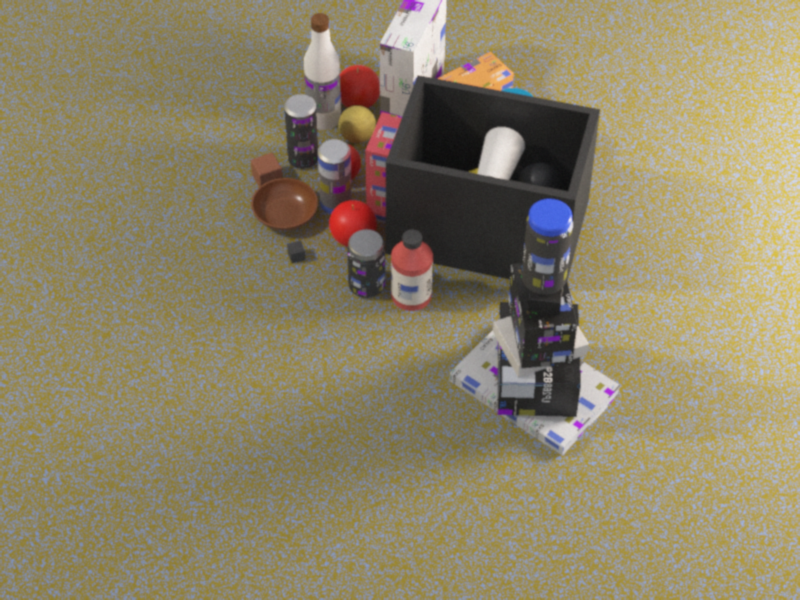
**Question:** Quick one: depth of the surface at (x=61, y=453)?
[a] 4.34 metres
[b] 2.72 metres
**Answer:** b

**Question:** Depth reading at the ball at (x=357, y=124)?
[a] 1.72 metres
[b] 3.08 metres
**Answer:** b

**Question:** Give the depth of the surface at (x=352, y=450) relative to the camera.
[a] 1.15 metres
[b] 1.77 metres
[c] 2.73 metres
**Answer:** c

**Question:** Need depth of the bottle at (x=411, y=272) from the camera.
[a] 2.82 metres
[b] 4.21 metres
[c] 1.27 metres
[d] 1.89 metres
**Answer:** a

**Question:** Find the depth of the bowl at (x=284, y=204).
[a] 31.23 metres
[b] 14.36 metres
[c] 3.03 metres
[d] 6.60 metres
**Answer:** c

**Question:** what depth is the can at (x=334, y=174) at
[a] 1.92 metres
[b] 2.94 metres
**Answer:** b

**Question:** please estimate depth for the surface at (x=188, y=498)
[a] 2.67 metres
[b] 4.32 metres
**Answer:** a

